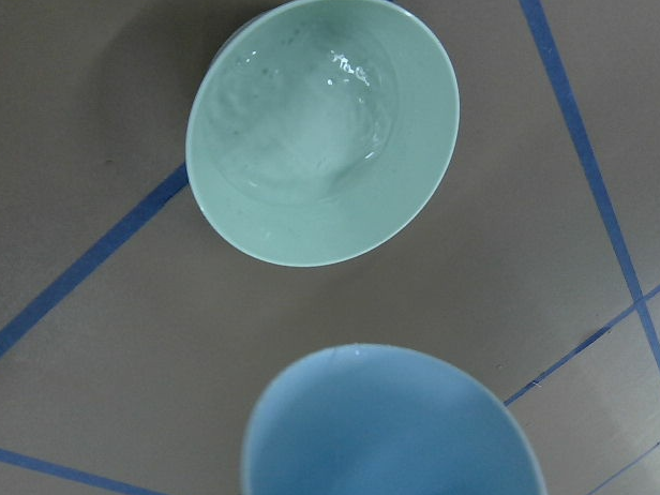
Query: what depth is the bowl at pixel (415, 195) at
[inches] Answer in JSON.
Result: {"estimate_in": 9.5}
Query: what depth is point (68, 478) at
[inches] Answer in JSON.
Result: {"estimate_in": 12.7}
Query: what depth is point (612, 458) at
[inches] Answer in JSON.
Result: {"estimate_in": 25.1}
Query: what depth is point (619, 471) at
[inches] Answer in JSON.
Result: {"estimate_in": 26.9}
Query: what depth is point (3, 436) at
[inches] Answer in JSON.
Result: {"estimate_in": 11.3}
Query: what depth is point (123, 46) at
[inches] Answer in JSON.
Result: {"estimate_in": 7.8}
